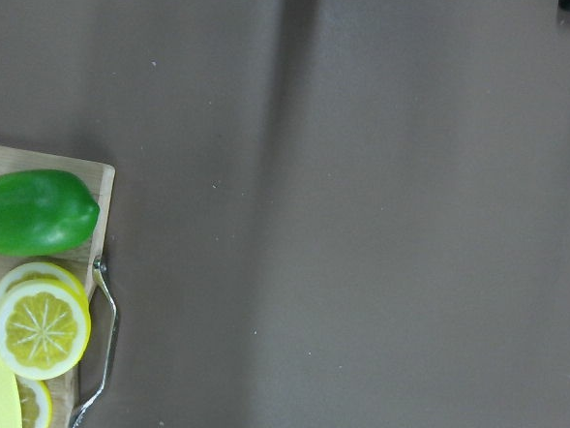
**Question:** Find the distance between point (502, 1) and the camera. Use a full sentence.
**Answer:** Point (502, 1) appears at a camera distance of 29.7 cm.

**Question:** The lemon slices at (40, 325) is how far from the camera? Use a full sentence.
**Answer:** In this image, the depth of the lemon slices at (40, 325) is roughly 27.1 cm.

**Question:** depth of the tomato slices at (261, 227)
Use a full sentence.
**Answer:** I can't spot any tomato slices.

